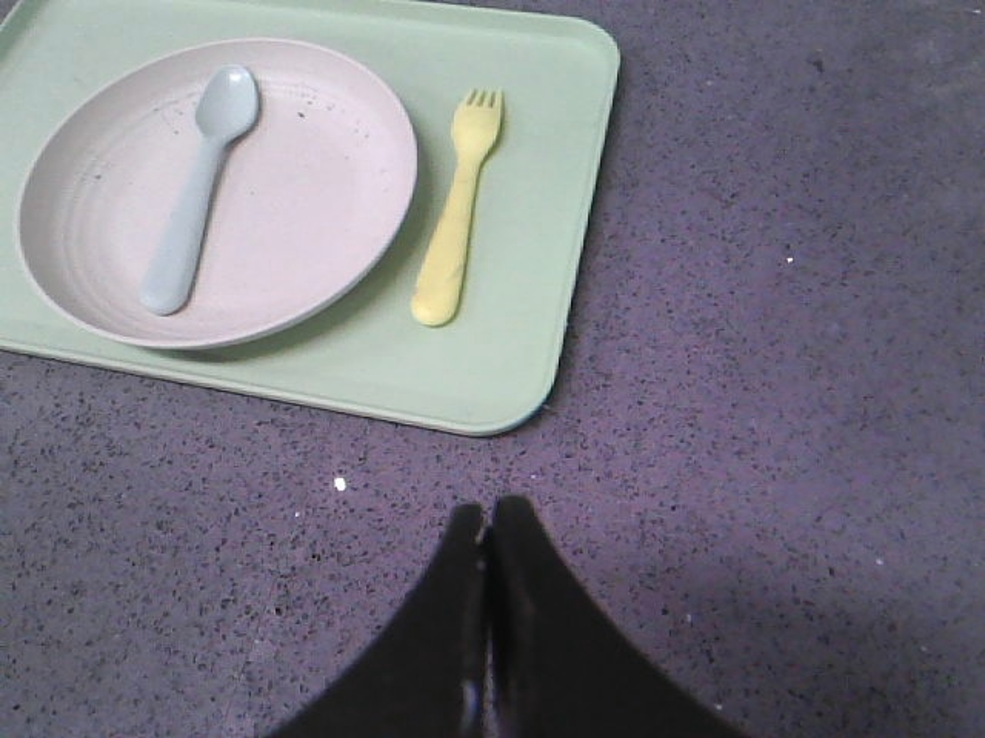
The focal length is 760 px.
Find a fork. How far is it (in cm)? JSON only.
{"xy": [477, 119], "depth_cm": 41.2}
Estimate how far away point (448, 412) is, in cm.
33.1
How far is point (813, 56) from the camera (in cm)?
43.8
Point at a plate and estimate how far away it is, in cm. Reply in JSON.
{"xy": [316, 188], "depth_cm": 40.1}
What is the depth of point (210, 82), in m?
0.428
